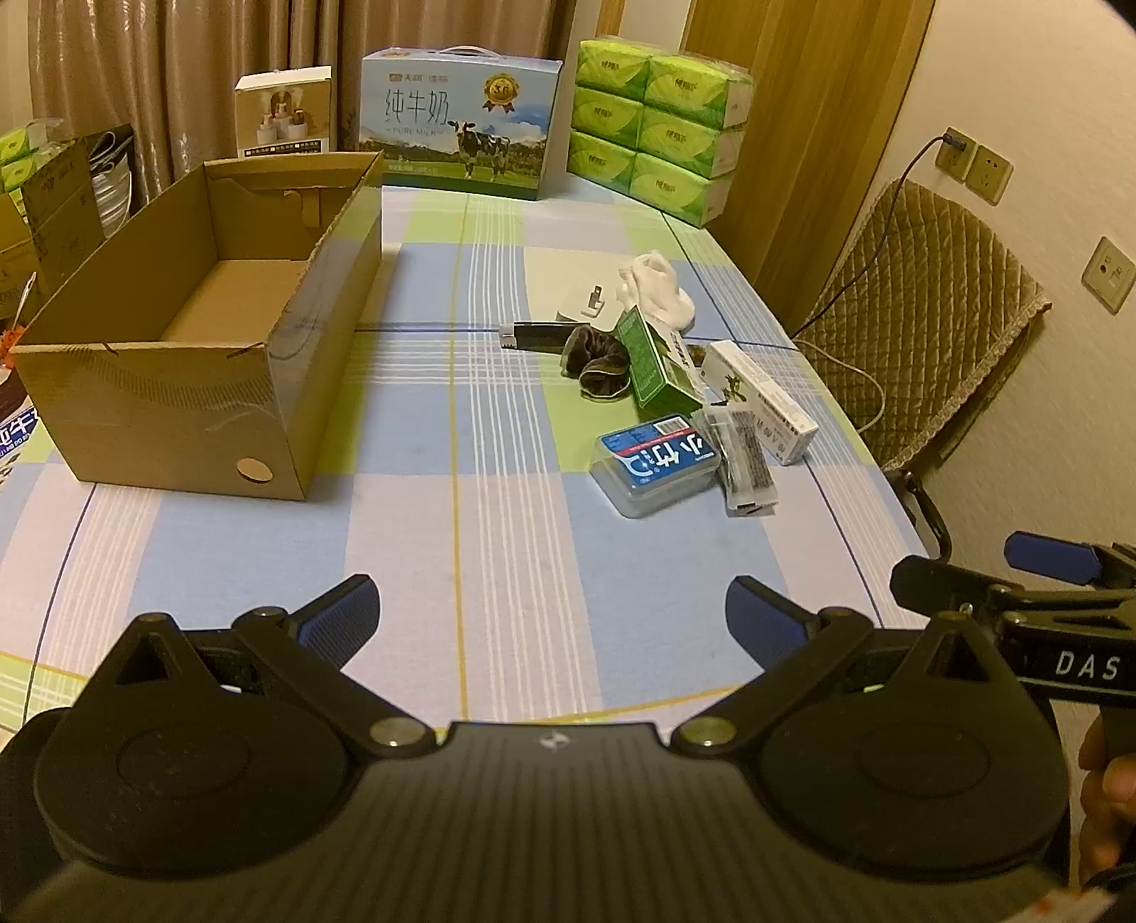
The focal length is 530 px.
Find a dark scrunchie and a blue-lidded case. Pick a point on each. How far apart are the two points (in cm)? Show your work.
Dark scrunchie: at (596, 358), depth ≈ 44.7 cm
Blue-lidded case: at (656, 462), depth ≈ 36.0 cm
Offset in the image plane ≈ 9.3 cm
Depth offset = 44.7 - 36.0 = 8.7 cm
Total distance = √(offset in the image plane² + depth offset²) = √(9.3² + 8.7²) = 12.7 cm
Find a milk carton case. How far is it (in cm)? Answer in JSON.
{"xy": [458, 135], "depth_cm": 63.7}
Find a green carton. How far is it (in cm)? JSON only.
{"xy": [654, 358], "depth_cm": 41.7}
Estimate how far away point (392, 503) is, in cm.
34.2
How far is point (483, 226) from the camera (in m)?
0.636
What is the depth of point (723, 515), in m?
0.379
